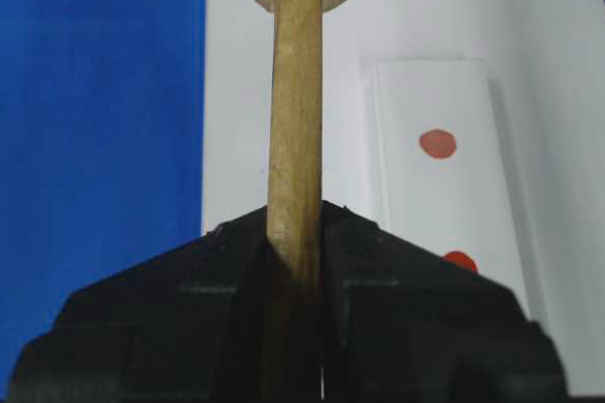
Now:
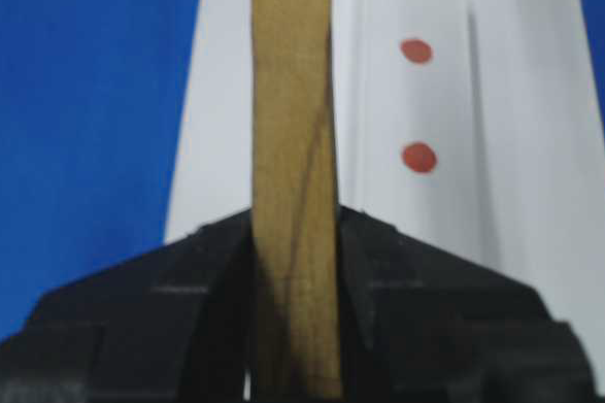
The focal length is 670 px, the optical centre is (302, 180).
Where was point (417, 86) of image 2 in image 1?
[445, 182]
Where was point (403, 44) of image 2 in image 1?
[422, 139]
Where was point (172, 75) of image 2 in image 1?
[187, 213]
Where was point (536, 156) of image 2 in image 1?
[591, 231]
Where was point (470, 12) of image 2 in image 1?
[491, 80]
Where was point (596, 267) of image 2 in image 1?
out of view
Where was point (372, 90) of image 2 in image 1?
[396, 197]
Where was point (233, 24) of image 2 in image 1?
[241, 144]
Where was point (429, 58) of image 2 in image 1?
[453, 149]
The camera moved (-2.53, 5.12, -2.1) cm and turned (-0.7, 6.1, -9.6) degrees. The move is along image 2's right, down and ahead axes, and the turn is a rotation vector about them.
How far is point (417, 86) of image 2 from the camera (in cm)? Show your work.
Match in image 1: (445, 182)
Lens distortion: small
Without the rotation = (445, 182) rotated by (0.7, -6.1, 9.6) degrees = (371, 191)
Shift in y = 191 − 86 = 105 px
Pixels from centre = 191 − 180 = 11 px
Depth = (focal length × move down − pixels from centre × move ahead) ÷ shift = (670 × 5.12 − 11 × (-2.1)) ÷ 105 = (3430.4 − (-23.1)) ÷ 105 = 3453.5 ÷ 105 = 32.9 cm
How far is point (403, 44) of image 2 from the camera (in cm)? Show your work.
Match in image 1: (422, 139)
Lens distortion: small
Without the rotation = (422, 139) rotated by (0.7, -6.1, 9.6) degrees = (356, 146)
Shift in y = 146 − 44 = 102 px
Pixels from centre = 146 − 180 = -34 px
Depth = (focal length × move down − pixels from centre × move ahead) ÷ shift = (670 × 5.12 − (-34) × (-2.1)) ÷ 102 = (3430.4 − 71.4) ÷ 102 = 3359 ÷ 102 = 32.9 cm
